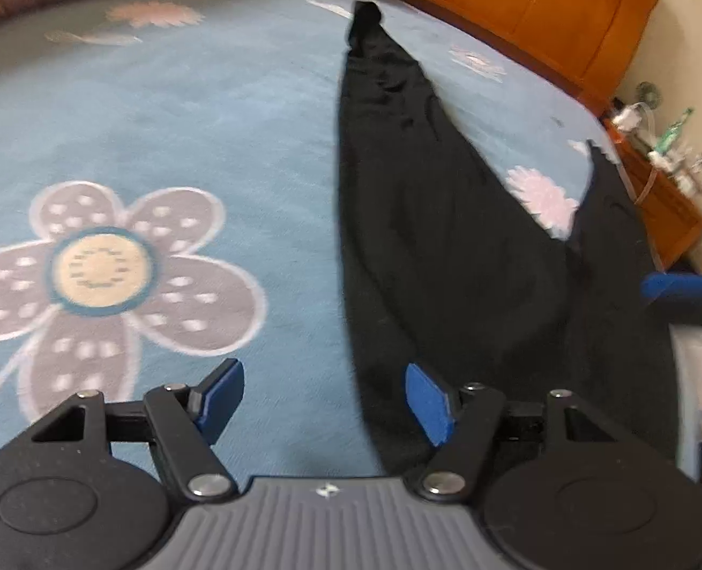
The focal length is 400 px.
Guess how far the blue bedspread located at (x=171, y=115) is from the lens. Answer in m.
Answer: Approx. 0.238 metres
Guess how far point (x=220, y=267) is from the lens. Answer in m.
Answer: Approx. 0.177 metres
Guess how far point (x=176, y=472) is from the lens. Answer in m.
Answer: Approx. 0.060 metres
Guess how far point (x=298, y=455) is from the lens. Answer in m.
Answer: Approx. 0.136 metres
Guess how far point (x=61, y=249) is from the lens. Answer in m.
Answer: Approx. 0.147 metres
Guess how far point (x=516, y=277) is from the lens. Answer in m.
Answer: Approx. 0.254 metres
